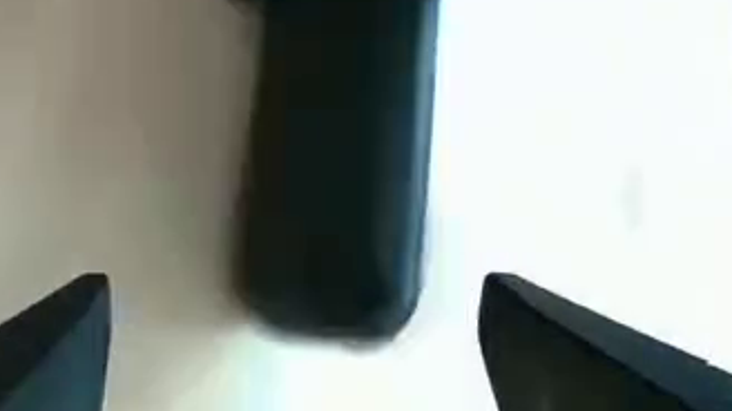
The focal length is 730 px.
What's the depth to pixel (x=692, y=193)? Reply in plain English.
Pixel (x=692, y=193) lies at roughly 32.5cm from the camera.
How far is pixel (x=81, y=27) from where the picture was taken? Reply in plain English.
From where the picture was taken, pixel (x=81, y=27) is about 14.3cm away.
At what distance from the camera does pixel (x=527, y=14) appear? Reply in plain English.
Looking through the camera, pixel (x=527, y=14) is about 26.1cm away.
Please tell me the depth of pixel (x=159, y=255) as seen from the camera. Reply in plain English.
Pixel (x=159, y=255) lies at roughly 14.7cm from the camera.
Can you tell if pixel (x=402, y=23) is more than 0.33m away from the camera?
No.
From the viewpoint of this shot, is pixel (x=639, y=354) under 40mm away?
No.
